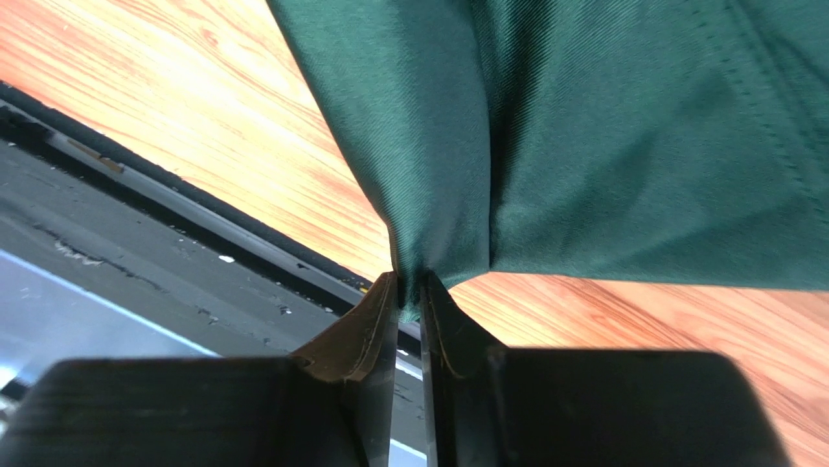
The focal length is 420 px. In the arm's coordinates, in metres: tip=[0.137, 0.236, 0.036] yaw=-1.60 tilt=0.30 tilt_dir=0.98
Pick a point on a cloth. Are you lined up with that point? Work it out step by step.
Cloth: pixel (583, 138)
Where the gripper would land: (423, 235)
Gap right in the image: about 0.049 m
Gap up in the image: about 0.050 m
Image right, in the arm's axes = (cos(yaw), sin(yaw)) = (cos(-1.60), sin(-1.60)) = (-0.029, -1.000)
Image up, in the arm's axes = (-sin(yaw), cos(yaw)) = (1.000, -0.029)
Move = gap right * image right + gap up * image up = 0.049 * (-0.029, -1.000) + 0.050 * (1.000, -0.029) = (0.049, -0.050) m
Target = tip + move = (0.137, 0.236) + (0.049, -0.050) = (0.186, 0.186) m
Length of the move = sqrt(0.049^2 + (-0.050)^2) = 0.070 m
Lined up (within 0.02 m)? 0.070 >= 0.02, so no
